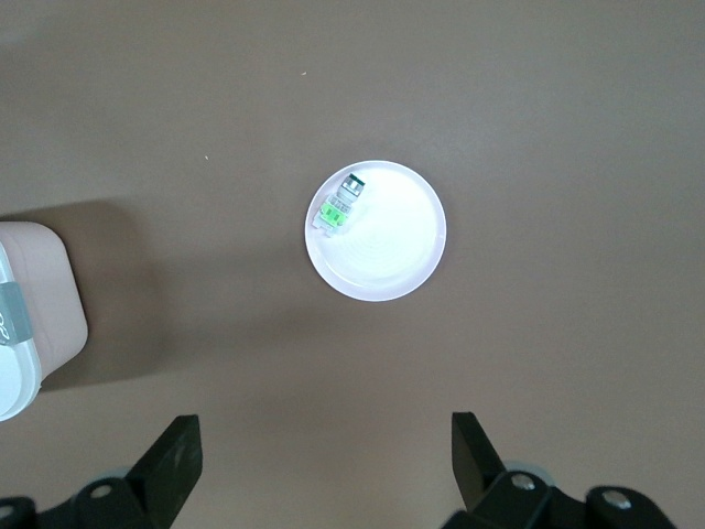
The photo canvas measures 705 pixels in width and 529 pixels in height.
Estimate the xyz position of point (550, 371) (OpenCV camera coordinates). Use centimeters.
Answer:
(27.9, 15.1, 60.5)

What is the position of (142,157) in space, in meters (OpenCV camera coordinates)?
(-0.282, -0.145, 0.563)

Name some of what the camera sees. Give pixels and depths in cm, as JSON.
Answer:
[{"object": "box", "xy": [39, 277], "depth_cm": 50.5}]

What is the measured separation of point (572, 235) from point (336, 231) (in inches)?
12.46

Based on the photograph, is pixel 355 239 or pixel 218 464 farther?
pixel 218 464

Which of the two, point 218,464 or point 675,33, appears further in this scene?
point 218,464

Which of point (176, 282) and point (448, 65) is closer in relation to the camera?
point (448, 65)

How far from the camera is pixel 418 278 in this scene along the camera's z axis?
1.881 feet

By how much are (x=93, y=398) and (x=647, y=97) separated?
0.868 m

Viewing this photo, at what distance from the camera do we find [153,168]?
0.565 meters

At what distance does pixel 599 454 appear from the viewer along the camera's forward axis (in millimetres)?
625

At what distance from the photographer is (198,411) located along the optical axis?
62.5cm

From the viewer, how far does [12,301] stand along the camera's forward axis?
443 millimetres

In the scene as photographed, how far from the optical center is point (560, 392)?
0.610 m

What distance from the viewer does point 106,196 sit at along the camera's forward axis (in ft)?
1.880

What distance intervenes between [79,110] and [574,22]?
2.107 ft

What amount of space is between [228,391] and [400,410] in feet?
0.825

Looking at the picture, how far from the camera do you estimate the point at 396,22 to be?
20.82 inches
